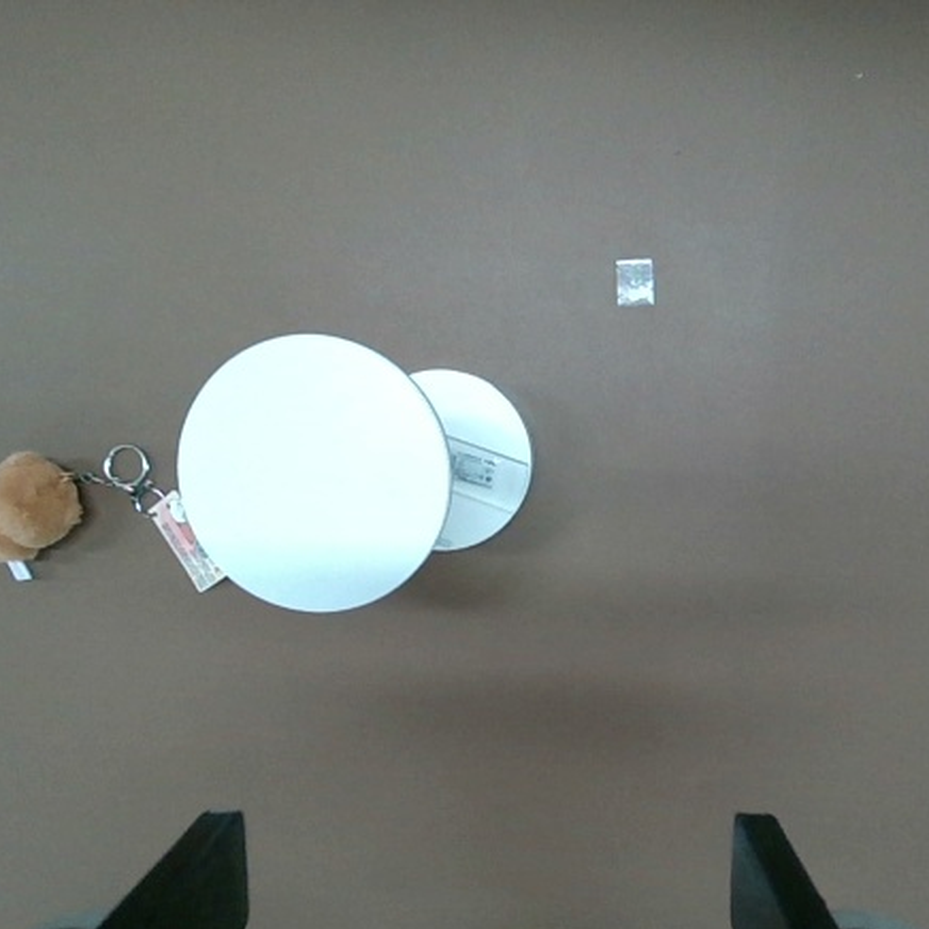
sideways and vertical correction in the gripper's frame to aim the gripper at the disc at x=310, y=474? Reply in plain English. Go 8.7 centimeters to the left and 6.6 centimeters up.
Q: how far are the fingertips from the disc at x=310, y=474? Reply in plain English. Distance from the fingertips to the disc at x=310, y=474: 21.5 centimeters.
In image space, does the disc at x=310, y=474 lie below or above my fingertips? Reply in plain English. The disc at x=310, y=474 appears above the fingertips in the camera image.
